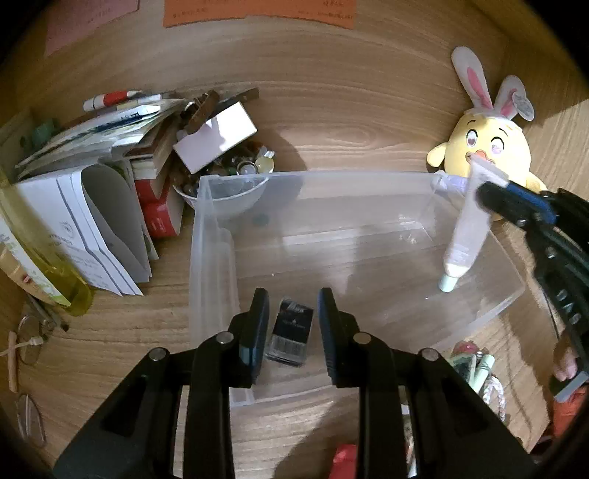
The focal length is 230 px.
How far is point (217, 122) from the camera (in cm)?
16.8
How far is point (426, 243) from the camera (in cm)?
23.9
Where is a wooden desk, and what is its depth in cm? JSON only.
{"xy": [331, 122], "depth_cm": 26.2}
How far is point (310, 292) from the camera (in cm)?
19.2
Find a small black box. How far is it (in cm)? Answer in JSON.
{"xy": [290, 337], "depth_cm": 15.1}
